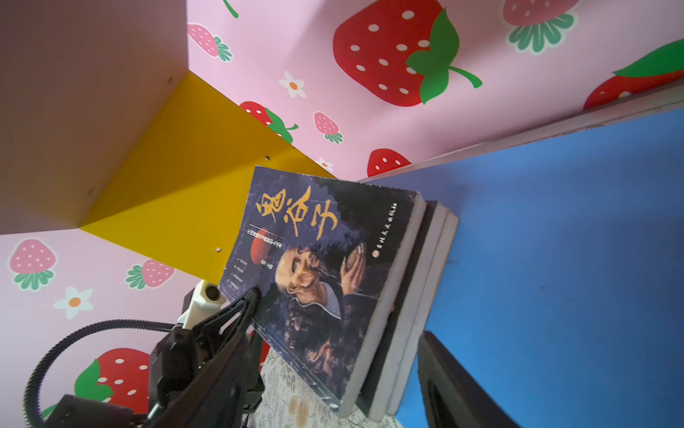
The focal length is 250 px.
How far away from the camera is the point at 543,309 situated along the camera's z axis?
5.34 inches

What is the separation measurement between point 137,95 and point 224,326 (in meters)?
0.217

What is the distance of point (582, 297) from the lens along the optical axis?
0.126m

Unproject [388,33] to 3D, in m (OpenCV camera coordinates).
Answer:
(0.063, -0.234, 0.338)

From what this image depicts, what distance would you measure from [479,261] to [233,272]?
0.250 m

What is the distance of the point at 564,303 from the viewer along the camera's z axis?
5.13 inches

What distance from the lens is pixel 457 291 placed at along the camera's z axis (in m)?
0.178

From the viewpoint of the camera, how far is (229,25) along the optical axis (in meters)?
0.430

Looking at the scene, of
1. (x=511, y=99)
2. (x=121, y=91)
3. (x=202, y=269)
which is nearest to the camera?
(x=121, y=91)

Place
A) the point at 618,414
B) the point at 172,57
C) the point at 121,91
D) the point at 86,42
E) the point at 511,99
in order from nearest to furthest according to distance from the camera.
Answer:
the point at 618,414, the point at 86,42, the point at 121,91, the point at 172,57, the point at 511,99

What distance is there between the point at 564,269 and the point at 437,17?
0.985 ft

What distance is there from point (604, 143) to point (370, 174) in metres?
0.547

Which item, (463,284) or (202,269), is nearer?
(463,284)

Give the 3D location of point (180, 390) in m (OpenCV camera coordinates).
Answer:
(-0.139, 0.141, 0.211)

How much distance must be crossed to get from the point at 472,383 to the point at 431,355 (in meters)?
0.015

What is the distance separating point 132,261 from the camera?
0.577 m

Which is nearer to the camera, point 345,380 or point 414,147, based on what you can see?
point 345,380

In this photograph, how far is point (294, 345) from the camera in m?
0.193

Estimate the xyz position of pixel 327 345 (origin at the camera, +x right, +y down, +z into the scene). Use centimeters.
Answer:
(-1.1, 8.5, 17.5)

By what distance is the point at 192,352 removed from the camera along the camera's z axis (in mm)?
229

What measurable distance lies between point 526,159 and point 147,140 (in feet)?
1.182

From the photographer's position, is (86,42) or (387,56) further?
(387,56)

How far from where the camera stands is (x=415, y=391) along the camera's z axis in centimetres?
17.0
